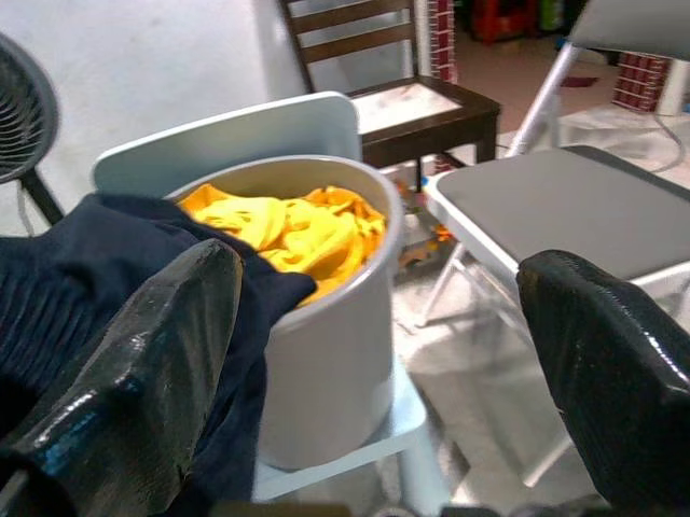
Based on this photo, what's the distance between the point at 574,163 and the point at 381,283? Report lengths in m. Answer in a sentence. The distance from the point at 574,163 to the point at 381,283 is 0.621 m.
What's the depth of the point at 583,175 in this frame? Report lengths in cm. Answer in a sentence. The point at 583,175 has a depth from the camera of 79.3 cm.
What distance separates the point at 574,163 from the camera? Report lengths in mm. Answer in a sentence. The distance from the camera to the point at 574,163 is 827 mm.
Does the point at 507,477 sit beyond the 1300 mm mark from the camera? No
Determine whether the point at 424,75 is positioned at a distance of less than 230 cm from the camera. Yes
